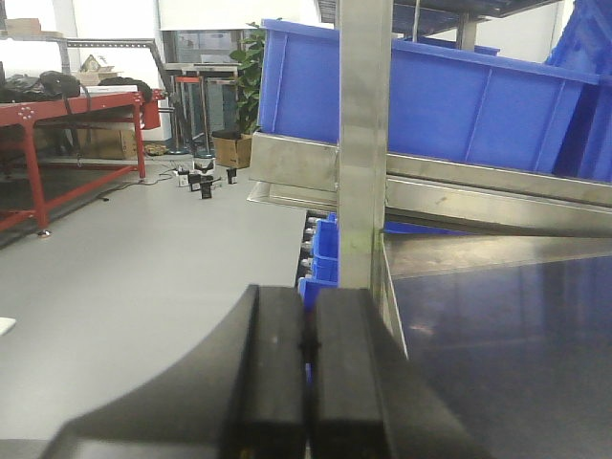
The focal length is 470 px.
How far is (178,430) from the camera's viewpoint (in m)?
0.061

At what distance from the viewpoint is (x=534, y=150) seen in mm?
696

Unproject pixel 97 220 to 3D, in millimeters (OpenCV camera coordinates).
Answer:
(-1174, 73, 2808)

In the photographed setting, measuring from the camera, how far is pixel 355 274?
0.663 meters

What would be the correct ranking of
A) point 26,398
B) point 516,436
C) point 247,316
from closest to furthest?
point 247,316 < point 516,436 < point 26,398

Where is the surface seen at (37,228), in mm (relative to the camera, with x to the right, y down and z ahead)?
(-1414, 109, 2607)

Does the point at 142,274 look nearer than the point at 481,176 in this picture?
No

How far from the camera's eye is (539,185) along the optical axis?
67.8 centimetres

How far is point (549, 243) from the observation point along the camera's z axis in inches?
24.17

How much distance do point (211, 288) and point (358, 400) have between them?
6.435 feet

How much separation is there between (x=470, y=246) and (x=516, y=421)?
1.070ft

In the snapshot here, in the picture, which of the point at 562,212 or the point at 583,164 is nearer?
the point at 562,212

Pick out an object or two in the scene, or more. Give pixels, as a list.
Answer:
- red-framed bench [57, 114]

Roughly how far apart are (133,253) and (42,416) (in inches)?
43.58

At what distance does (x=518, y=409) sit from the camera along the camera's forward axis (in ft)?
1.024

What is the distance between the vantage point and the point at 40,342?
5.299ft

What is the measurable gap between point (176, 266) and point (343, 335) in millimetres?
2187

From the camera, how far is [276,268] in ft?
7.092
